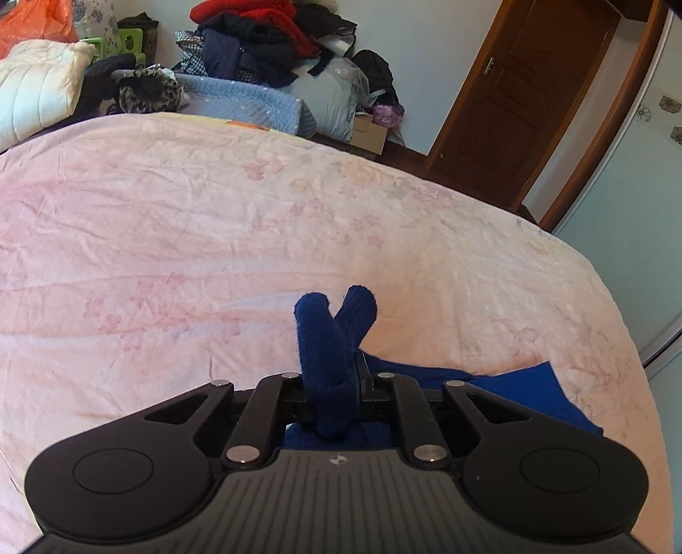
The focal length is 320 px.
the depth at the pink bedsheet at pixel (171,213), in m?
Approx. 0.309 m.
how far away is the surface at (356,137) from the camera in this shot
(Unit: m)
Approx. 1.704 m.
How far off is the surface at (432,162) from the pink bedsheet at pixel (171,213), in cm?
Approx. 220.1 cm.
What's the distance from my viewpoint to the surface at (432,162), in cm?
Approx. 215.9 cm.
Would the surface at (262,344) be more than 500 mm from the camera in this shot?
No.
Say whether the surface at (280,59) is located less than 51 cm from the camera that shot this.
No.
